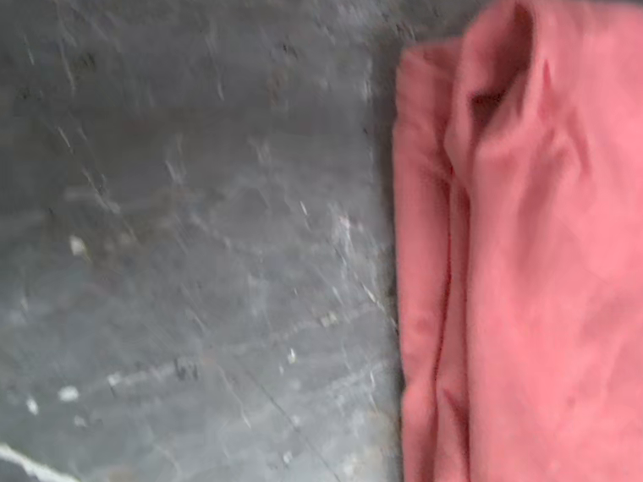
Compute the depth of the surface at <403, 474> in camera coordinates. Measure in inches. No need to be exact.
7 inches from the camera.
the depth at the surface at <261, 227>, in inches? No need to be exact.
7 inches, roughly.
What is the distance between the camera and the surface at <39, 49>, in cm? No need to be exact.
Depth: 16 centimeters.
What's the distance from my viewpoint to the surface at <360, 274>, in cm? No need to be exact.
About 18 centimeters.
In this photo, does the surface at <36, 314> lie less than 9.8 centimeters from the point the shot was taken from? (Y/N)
N.
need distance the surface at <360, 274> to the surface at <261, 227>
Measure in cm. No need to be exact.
~3 centimeters
